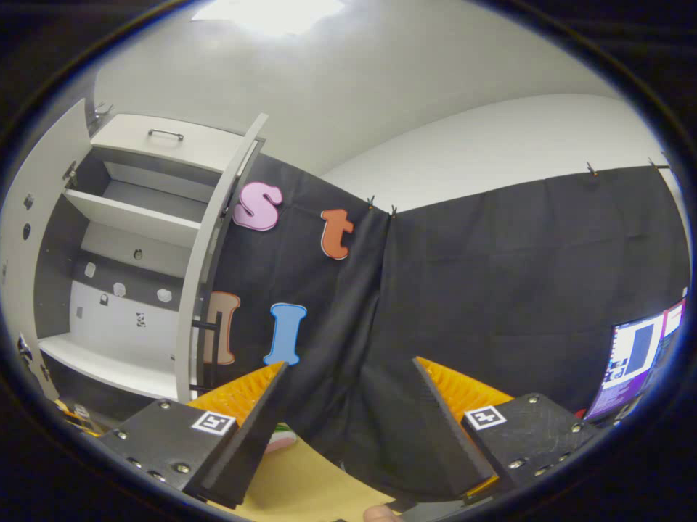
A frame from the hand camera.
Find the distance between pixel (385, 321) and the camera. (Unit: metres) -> Close to 1.045 m.
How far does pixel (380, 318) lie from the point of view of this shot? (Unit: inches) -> It's 42.1 in away.
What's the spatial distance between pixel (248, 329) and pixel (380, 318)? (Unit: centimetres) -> It's about 60.2 cm.
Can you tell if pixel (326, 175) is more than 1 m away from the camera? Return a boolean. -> true
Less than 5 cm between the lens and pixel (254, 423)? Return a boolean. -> false
